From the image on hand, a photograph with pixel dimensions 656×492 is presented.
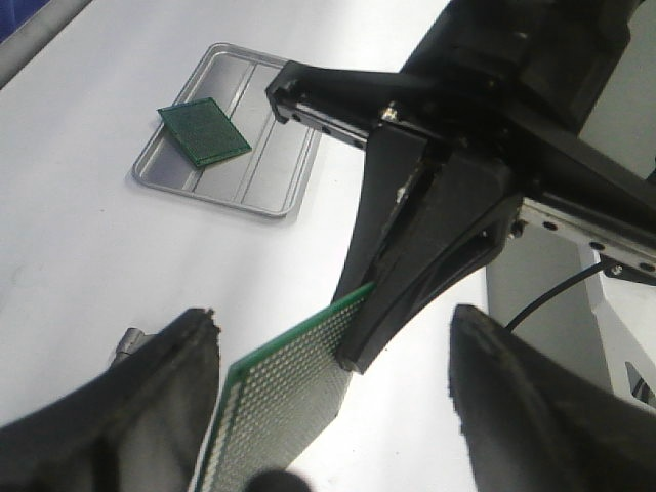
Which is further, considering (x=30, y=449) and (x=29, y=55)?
(x=29, y=55)

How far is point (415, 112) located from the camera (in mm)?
177

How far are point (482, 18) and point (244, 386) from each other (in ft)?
0.463

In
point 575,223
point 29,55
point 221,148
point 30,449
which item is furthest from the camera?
point 29,55

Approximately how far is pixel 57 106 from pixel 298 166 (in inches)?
9.47

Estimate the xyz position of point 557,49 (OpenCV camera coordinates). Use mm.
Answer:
(73, -56, 162)

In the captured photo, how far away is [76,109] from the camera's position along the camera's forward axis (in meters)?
0.494

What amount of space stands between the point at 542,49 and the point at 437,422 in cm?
27.7

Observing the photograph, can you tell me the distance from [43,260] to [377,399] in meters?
0.271

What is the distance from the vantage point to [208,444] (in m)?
0.108

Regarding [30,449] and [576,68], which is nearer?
[30,449]

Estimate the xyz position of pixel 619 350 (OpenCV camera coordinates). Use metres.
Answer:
(0.269, 0.117, 0.469)

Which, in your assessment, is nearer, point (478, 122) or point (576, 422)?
point (576, 422)

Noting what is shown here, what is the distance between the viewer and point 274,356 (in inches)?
4.50

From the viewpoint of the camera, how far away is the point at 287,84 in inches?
7.97

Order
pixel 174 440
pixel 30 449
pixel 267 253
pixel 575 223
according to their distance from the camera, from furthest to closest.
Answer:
pixel 267 253, pixel 575 223, pixel 174 440, pixel 30 449

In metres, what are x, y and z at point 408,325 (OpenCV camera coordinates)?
(0.064, 0.082, 0.402)

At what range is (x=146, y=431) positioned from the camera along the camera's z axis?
8.0 cm

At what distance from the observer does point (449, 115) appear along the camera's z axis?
172mm

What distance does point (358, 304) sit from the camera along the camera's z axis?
15.0 cm

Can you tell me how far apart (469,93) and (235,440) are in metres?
0.122

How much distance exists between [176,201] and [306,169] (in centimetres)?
12.8

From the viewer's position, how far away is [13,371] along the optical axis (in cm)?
33.1
